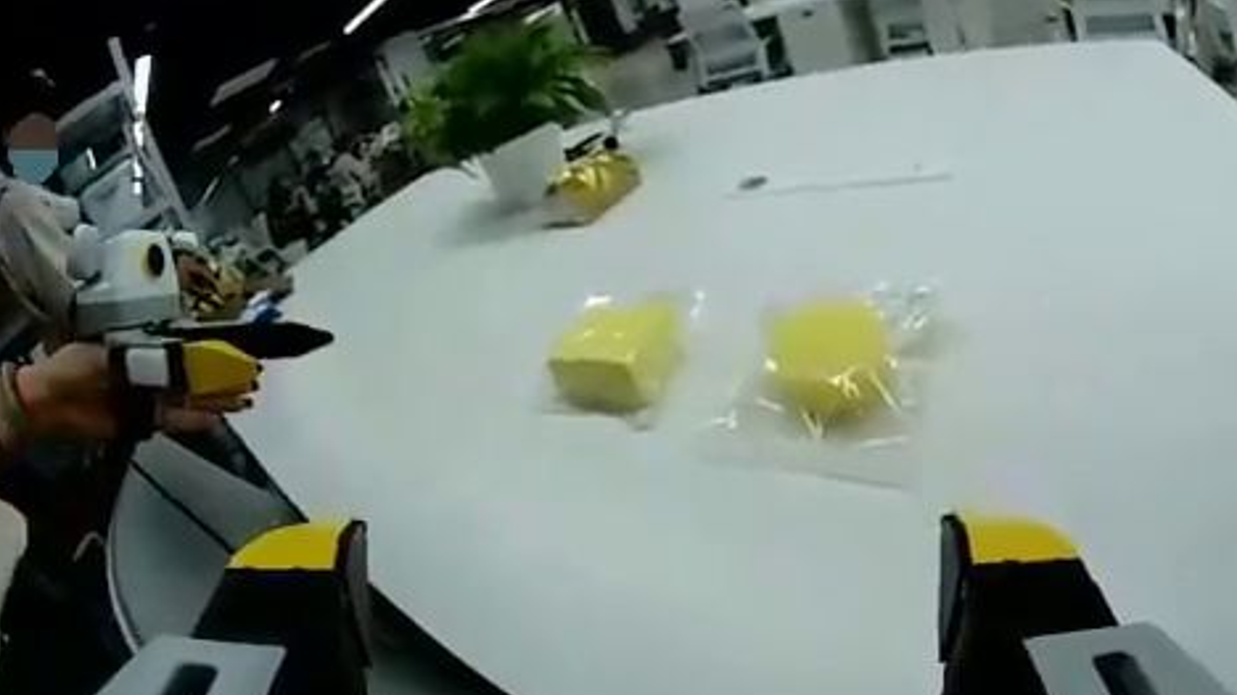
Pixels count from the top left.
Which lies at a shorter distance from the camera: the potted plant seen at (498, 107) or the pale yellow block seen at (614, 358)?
the pale yellow block
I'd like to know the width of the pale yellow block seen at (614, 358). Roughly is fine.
10 cm
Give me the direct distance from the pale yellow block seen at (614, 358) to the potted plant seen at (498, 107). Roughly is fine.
64 cm
